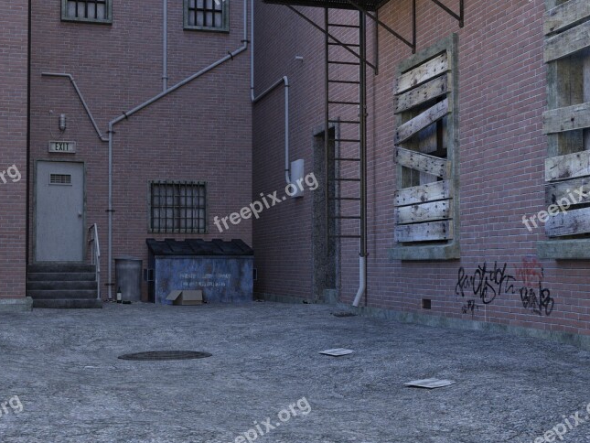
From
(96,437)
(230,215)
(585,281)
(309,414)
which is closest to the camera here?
(96,437)

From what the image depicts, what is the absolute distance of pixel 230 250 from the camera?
58.2 ft

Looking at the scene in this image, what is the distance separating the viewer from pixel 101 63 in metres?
18.5

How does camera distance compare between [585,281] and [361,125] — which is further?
[361,125]

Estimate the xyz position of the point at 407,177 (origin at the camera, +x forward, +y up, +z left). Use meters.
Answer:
(11.50, 0.64, -1.62)

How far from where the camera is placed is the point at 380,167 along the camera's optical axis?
12355 mm

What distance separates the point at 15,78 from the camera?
46.2ft

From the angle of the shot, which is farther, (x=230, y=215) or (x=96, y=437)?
(x=230, y=215)

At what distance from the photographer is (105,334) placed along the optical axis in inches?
429

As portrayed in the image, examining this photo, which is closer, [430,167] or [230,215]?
[430,167]

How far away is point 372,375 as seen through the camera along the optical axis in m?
7.07

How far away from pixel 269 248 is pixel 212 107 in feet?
12.5

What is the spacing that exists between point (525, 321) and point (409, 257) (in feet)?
8.88

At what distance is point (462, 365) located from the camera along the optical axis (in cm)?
704

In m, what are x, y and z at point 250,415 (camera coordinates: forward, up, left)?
(5.49, -1.34, 0.31)

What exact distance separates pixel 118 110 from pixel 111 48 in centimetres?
144

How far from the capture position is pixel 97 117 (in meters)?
18.4

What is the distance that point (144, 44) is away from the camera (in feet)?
61.7

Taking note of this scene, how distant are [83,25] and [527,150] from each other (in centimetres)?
1285

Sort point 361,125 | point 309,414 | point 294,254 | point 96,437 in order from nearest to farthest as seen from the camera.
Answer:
point 96,437, point 309,414, point 361,125, point 294,254

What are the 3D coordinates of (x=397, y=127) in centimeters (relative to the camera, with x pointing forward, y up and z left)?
(1163, 137, -149)

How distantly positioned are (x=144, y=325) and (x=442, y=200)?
4917 millimetres

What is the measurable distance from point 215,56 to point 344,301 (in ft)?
27.0
